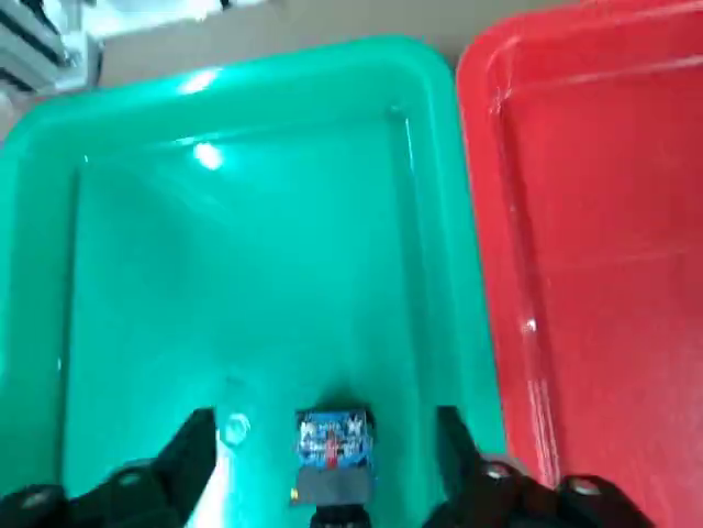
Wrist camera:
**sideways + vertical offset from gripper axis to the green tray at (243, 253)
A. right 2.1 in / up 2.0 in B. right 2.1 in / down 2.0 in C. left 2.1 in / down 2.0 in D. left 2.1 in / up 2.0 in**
D.

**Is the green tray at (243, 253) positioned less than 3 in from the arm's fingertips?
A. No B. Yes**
A.

